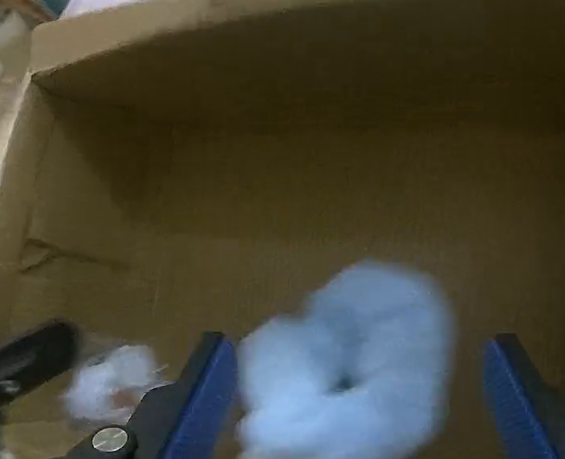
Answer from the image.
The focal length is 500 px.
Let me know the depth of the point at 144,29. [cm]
18.9 cm
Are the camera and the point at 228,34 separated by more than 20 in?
No
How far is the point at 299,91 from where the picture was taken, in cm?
21.4 cm
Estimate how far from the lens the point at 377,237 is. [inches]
9.0 in
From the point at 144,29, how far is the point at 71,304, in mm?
157 mm
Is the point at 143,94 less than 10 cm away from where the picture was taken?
No
